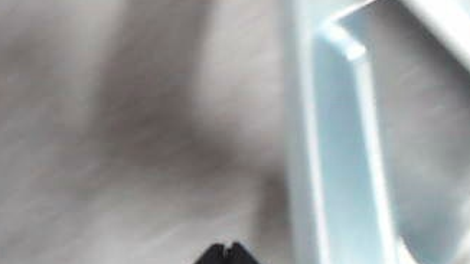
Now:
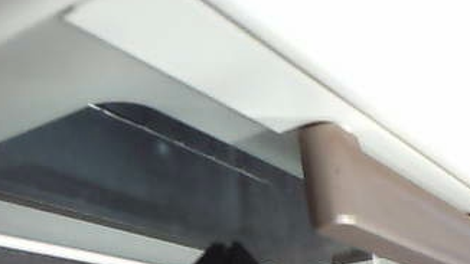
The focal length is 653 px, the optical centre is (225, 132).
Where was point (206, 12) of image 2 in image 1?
out of view
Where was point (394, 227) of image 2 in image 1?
out of view
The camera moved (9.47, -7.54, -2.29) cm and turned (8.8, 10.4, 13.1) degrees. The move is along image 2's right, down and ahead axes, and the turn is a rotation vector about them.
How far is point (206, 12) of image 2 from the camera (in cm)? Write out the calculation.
Match in image 1: out of view, so can't triangulate
Estimated depth ≈ 12.6 cm
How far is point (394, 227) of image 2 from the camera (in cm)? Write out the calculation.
Match in image 1: out of view, so can't triangulate
Estimated depth ≈ 18.1 cm
